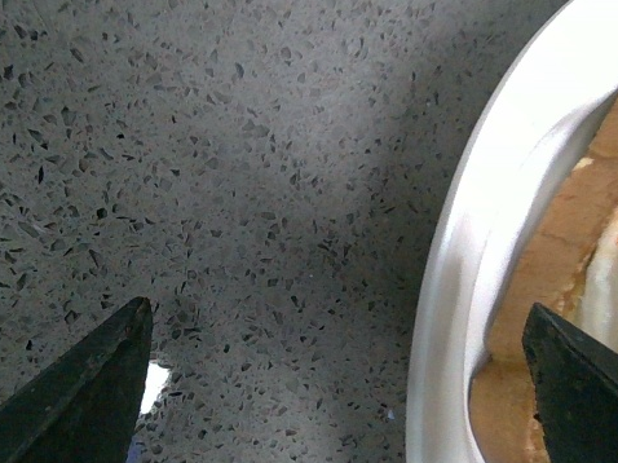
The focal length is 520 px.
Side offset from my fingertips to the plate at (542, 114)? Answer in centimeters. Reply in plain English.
About 5.5 centimetres right.
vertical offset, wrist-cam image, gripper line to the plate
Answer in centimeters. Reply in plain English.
You need 2.9 centimetres up.
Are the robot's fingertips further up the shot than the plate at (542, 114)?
No.
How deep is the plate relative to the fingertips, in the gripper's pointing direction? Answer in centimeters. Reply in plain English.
The plate: 4.6 centimetres.
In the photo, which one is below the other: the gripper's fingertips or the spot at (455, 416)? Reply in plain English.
In the photo, the spot at (455, 416) is below the gripper's fingertips.
